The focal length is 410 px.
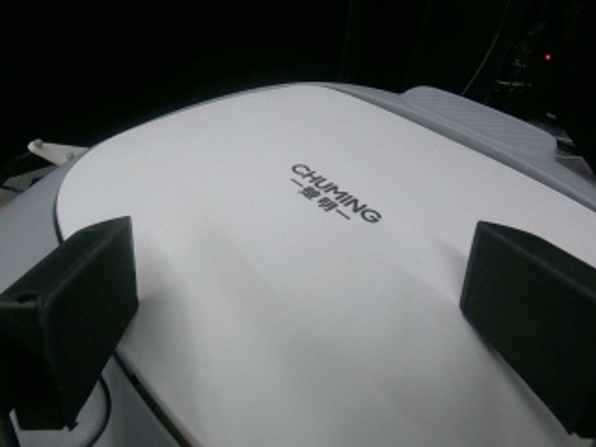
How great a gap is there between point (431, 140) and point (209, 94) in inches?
53.77

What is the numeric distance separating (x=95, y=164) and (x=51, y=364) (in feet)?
0.380

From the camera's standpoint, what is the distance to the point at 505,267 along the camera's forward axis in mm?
87

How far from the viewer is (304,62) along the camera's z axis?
1.585m

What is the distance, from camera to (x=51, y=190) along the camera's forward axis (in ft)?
0.454

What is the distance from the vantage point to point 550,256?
0.266 ft

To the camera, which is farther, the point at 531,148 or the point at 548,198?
the point at 531,148

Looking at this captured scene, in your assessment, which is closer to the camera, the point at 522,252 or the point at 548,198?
the point at 522,252

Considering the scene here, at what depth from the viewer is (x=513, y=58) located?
1772 millimetres

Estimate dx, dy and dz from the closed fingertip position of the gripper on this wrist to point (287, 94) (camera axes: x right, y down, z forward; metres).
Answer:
(-0.003, -0.070, 0.087)

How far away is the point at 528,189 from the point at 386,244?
0.224 ft

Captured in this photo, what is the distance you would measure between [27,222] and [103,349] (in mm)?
75

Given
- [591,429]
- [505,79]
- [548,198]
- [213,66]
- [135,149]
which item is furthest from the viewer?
[505,79]

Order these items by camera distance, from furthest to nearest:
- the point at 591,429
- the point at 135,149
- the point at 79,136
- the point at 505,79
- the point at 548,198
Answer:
the point at 505,79
the point at 79,136
the point at 135,149
the point at 548,198
the point at 591,429

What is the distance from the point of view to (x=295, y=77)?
160.2cm

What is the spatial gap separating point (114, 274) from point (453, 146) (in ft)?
0.469

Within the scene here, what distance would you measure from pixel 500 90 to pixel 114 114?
5.069 ft

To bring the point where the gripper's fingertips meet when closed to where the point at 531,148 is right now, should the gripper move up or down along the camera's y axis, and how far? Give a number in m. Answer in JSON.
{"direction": "up", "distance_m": 0.037}

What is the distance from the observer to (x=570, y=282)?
73mm

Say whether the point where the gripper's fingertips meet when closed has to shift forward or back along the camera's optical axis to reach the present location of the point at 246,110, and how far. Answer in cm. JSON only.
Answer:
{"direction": "forward", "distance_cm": 7.6}

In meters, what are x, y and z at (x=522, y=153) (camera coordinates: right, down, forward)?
(0.088, -0.028, 0.169)

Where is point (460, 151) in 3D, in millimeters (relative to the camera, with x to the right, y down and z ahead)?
(65, -29, 170)

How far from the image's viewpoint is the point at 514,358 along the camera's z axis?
0.085 metres

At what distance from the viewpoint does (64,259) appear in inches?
2.75

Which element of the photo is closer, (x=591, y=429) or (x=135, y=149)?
(x=591, y=429)

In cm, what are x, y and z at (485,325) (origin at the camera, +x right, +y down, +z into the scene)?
(4.0, 2.2, 9.2)

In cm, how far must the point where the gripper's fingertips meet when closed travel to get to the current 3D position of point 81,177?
9.4
